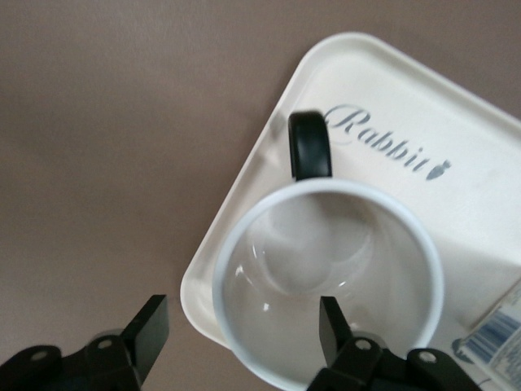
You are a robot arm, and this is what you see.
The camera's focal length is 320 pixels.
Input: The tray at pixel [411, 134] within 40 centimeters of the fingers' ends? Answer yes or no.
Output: Yes
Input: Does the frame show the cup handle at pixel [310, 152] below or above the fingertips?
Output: Above
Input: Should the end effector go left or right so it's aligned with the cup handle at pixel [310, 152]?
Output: Right
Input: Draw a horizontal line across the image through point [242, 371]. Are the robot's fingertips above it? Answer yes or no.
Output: Yes
